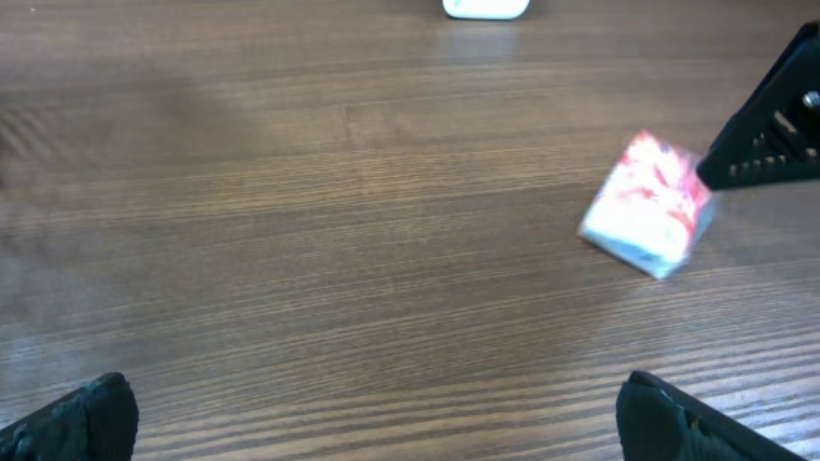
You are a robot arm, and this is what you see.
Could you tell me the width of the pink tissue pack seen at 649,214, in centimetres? That'd be about 6 cm.
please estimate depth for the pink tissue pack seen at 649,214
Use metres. I'd say 0.28 m.
